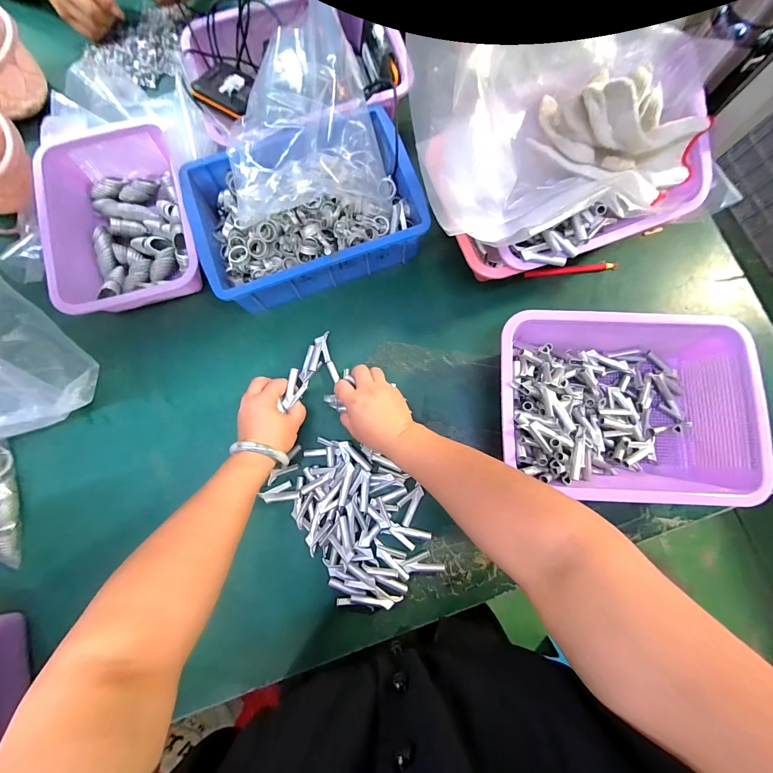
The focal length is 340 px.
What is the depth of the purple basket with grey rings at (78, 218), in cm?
49.6
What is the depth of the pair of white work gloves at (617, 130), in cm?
38.0
